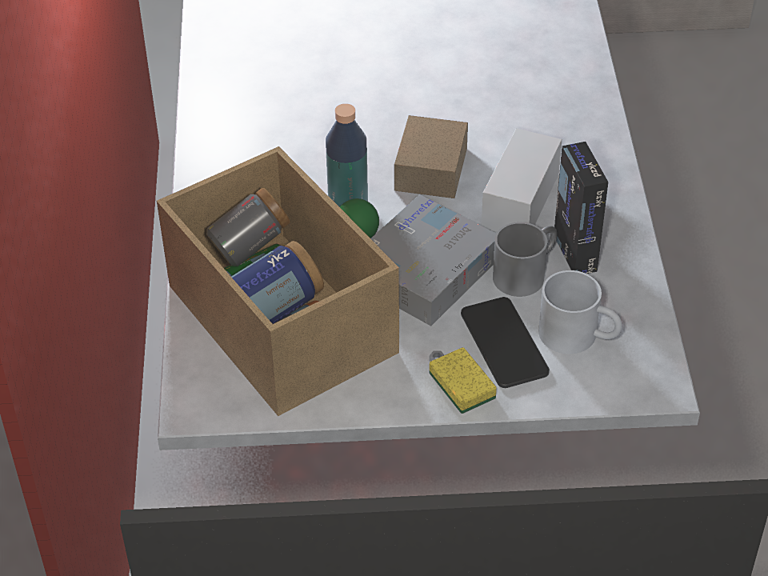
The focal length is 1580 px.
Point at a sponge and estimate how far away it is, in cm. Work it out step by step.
Pixel: (462, 380)
Edges: (443, 356), (482, 404)
Size in pixels = √((482 - 443)² + (404 - 356)²) = 62 px
Actual size ≈ 8.9 cm
Depth = focal length × actual size / size in pixels = 1580 × 8.9 / 62 = 226.8 cm
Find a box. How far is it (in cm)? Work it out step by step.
Pixel: (430, 157)
Edges: (397, 152), (463, 160)
Size in pixels = √((463 - 397)² + (160 - 152)²) = 66 px
Actual size ≈ 10.2 cm
Depth = focal length × actual size / size in pixels = 1580 × 10.2 / 66 = 244.2 cm
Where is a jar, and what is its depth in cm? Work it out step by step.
Pixel: (281, 281)
Edges: (252, 300), (313, 260)
Size in pixels = √((313 - 252)² + (300 - 260)²) = 73 px
Actual size ≈ 9.9 cm
Depth = focal length × actual size / size in pixels = 1580 × 9.9 / 73 = 214.3 cm
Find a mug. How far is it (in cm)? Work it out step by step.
Pixel: (521, 258)
Edges: (518, 296), (527, 223)
Size in pixels = √((527 - 518)² + (296 - 223)²) = 74 px
Actual size ≈ 10.6 cm
Depth = focal length × actual size / size in pixels = 1580 × 10.6 / 74 = 226.3 cm
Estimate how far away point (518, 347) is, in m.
2.214
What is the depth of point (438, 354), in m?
2.208
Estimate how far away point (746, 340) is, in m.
3.460
